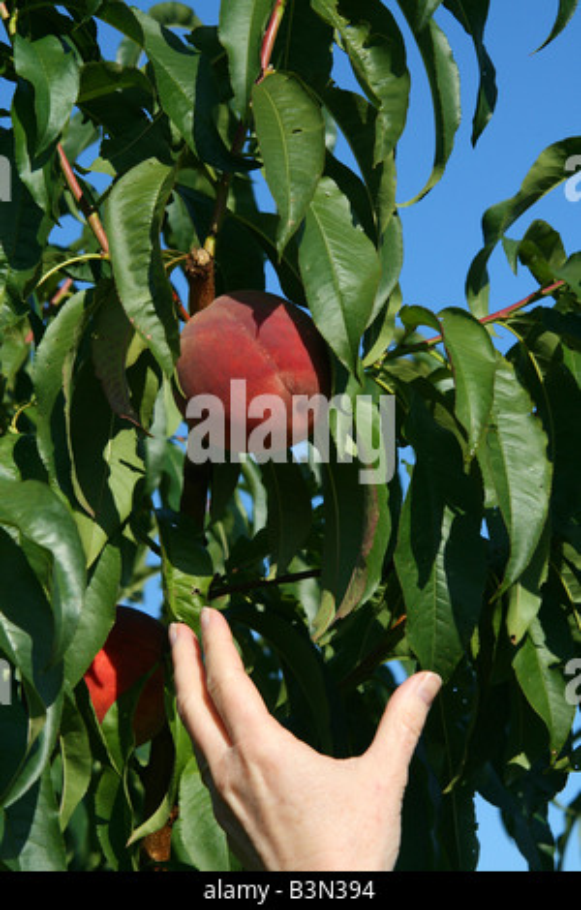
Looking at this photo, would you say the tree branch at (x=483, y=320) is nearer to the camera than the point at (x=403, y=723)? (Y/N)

N

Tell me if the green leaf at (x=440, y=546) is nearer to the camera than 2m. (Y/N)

Y

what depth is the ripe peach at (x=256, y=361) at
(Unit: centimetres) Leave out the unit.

87.2

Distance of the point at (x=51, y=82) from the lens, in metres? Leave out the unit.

0.870

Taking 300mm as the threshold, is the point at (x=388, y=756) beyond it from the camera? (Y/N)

Y

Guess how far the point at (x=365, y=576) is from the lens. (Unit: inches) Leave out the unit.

34.2

